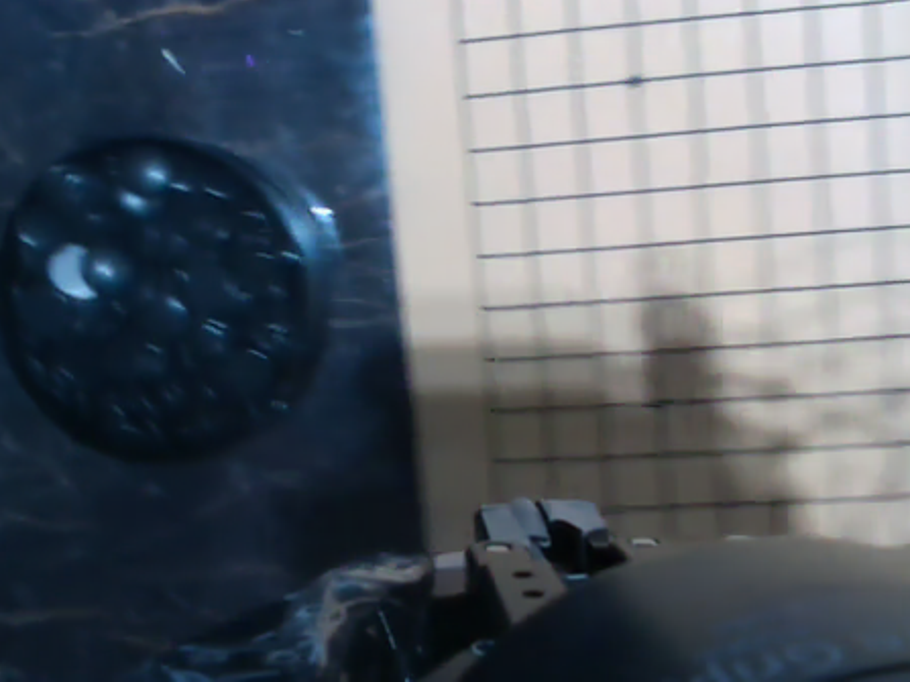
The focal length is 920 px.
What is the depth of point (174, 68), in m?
0.403
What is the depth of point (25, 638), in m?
0.439
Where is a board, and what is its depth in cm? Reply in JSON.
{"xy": [691, 255], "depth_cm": 39.0}
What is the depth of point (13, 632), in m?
0.439
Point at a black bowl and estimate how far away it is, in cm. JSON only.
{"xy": [163, 298], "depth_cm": 37.1}
